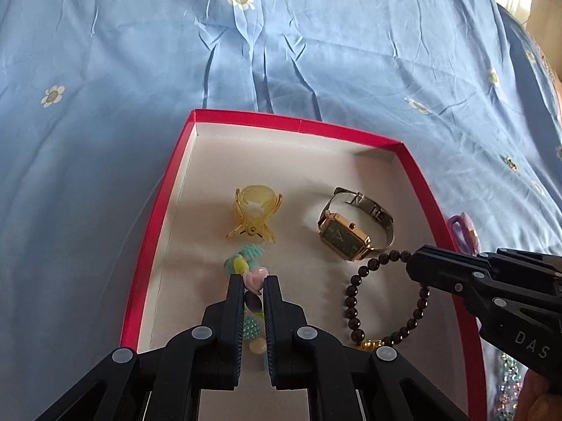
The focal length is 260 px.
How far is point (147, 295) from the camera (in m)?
0.130
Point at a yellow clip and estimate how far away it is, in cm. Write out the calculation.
Pixel: (251, 222)
Edges: (251, 235), (259, 185)
Size in the image = √((259 - 251)² + (235 - 185)²) = 51 px
Physical size ≈ 3.1 cm
Distance from the camera = focal length × physical size / size in the image = 260 × 3.1 / 51 = 15.8 cm
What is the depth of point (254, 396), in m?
0.113
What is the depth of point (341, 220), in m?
0.162
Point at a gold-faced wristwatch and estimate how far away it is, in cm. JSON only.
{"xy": [340, 231], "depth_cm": 16.4}
